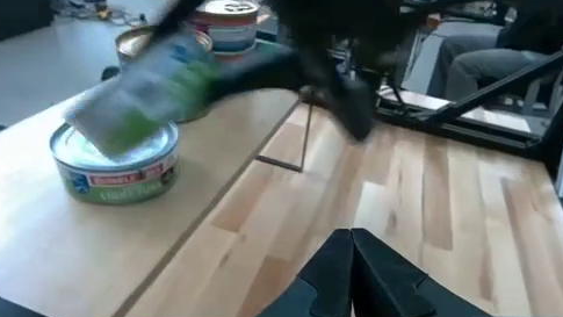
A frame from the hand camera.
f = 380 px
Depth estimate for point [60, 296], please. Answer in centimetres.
Roughly 21.2 centimetres
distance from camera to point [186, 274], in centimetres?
Roughly 39.9 centimetres
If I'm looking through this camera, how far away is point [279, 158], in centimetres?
Roughly 59.1 centimetres
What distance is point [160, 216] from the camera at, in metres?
Roughly 0.268 metres
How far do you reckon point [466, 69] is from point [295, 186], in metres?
Roughly 1.713 metres
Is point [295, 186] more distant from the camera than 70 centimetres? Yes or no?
No
